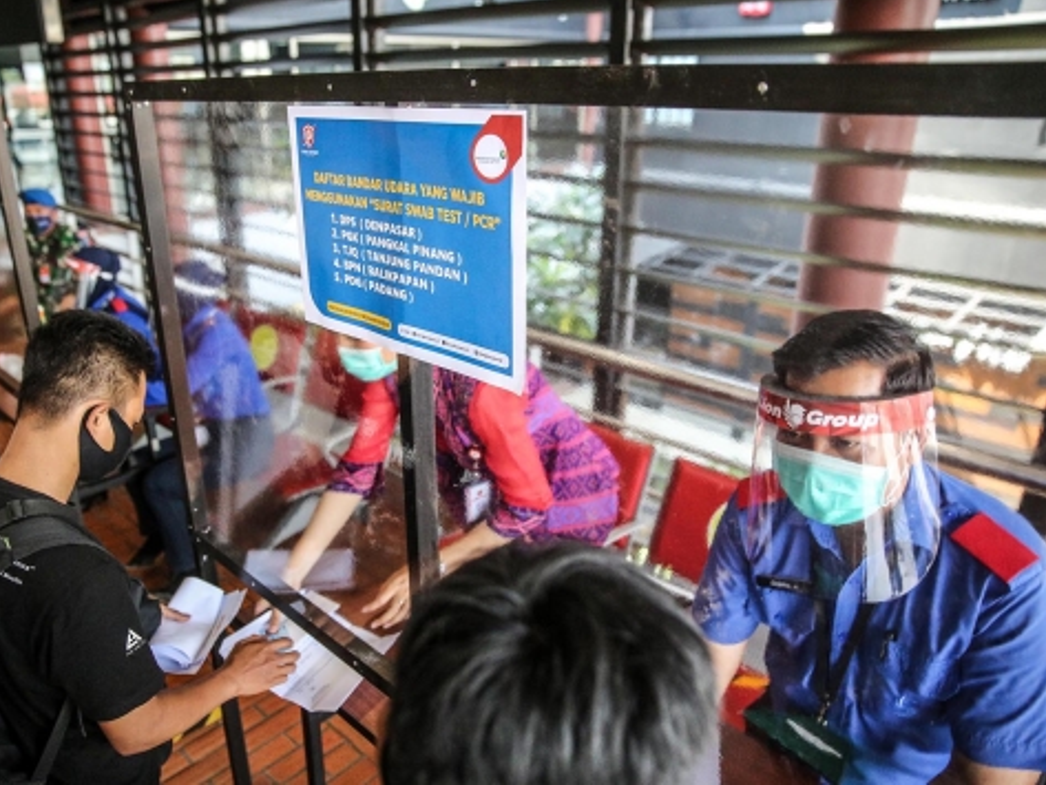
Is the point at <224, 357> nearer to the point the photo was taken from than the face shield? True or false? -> false
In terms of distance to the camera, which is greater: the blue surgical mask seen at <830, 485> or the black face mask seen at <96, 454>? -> In this photo, of the blue surgical mask seen at <830, 485> and the black face mask seen at <96, 454>, the more distant one is the black face mask.
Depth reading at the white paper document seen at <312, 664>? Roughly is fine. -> The camera sees the white paper document seen at <312, 664> at a depth of 6 feet.
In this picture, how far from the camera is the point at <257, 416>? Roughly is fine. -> The depth of the point at <257, 416> is 6 feet.
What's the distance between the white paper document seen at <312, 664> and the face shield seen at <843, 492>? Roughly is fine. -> The white paper document seen at <312, 664> and the face shield seen at <843, 492> sit about 3 feet from each other.
